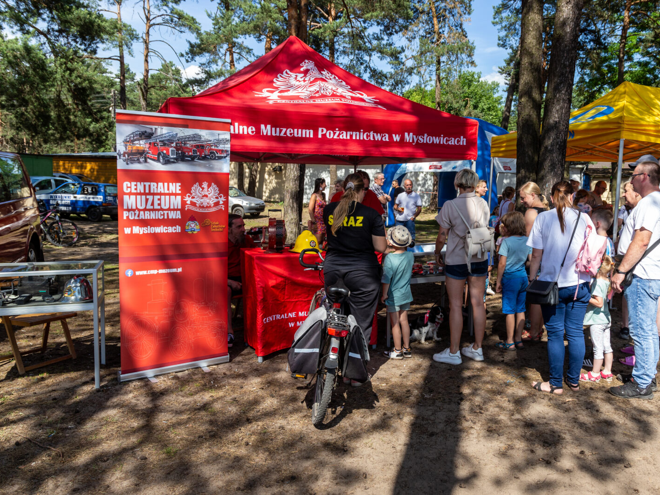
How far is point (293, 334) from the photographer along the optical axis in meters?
4.88

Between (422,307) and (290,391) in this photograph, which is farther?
(422,307)

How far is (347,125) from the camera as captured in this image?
197 inches

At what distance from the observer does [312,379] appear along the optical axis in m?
4.35

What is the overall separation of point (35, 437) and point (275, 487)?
1813 mm

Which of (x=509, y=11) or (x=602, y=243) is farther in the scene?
(x=509, y=11)

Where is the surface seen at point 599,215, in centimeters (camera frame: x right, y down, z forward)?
(263, -31, 454)

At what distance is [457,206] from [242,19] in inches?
753

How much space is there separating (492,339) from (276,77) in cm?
390

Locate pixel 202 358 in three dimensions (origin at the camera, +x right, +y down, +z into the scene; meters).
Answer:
(-1.22, 1.06, 4.54)

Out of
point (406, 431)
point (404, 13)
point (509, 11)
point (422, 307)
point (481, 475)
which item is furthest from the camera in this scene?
point (509, 11)

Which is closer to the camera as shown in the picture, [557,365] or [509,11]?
[557,365]

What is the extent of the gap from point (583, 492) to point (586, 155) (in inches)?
374

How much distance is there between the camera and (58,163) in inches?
1163

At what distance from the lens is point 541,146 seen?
22.3 ft

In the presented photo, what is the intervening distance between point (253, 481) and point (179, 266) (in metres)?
2.08

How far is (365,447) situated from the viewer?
3276mm

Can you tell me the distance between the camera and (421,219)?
2185 cm

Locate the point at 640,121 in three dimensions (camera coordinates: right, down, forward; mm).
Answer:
(4664, -1896, 6961)

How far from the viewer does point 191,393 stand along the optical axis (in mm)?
4048

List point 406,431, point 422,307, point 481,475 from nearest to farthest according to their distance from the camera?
point 481,475 < point 406,431 < point 422,307

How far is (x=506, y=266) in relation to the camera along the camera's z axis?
16.4 feet

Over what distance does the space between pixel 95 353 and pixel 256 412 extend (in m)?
1.45
